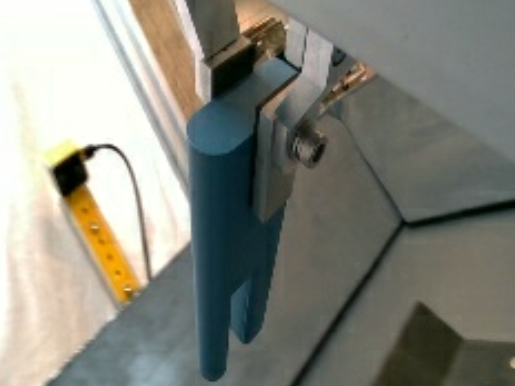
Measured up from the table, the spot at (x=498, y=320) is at zero inches.
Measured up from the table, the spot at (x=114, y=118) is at thirteen inches.
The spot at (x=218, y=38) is nine inches above the table.
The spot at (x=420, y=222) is zero inches above the table.
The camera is eight inches above the table.
